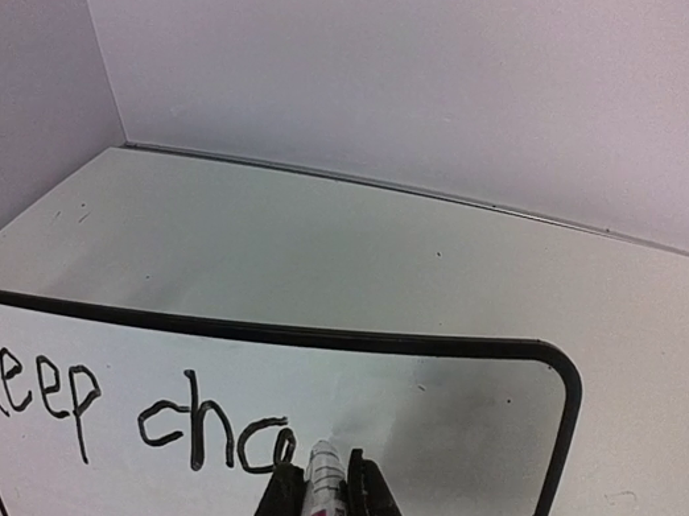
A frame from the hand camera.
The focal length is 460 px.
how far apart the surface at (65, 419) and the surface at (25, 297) 5.8 cm.
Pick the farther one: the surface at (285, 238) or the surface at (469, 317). The surface at (285, 238).
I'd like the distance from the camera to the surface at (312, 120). 61.0 cm.
